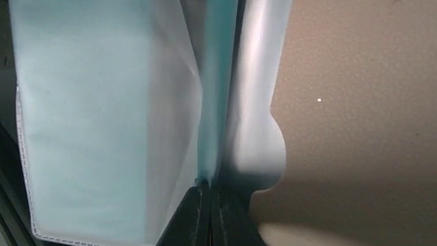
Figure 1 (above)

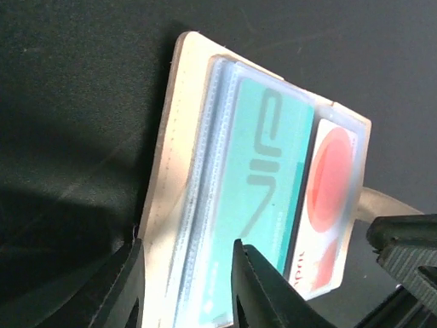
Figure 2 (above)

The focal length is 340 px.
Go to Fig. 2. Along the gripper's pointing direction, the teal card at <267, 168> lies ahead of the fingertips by 3.8 centimeters.
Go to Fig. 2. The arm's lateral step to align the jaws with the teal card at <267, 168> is 2.9 centimeters to the right.
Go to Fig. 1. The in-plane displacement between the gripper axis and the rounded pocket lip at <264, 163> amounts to 1.2 centimeters to the right and 2.1 centimeters up.
